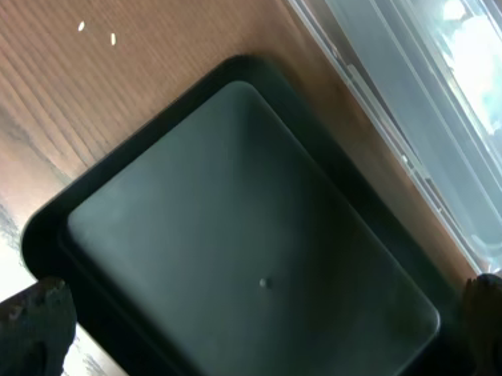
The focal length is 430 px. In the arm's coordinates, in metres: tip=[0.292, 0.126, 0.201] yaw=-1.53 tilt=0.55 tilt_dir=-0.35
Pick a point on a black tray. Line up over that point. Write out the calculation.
Black tray: pixel (241, 264)
Spot straight below the gripper: (196, 210)
Gap right in the image: about 0.032 m
Gap up in the image: about -0.037 m
Image right, in the arm's axes = (cos(yaw), sin(yaw)) = (cos(-1.53), sin(-1.53)) = (0.041, -0.999)
Image up, in the arm's axes = (-sin(yaw), cos(yaw)) = (0.999, 0.041)
Move = gap right * image right + gap up * image up = 0.032 * (0.041, -0.999) + (-0.037) * (0.999, 0.041) = (-0.036, -0.033) m
New position = tip + move = (0.292, 0.126) + (-0.036, -0.033) = (0.256, 0.093) m
Length of the move = sqrt((-0.036)^2 + (-0.033)^2) = 0.049 m
Lined up already (within 0.02 m)? 0.049 >= 0.02, so no
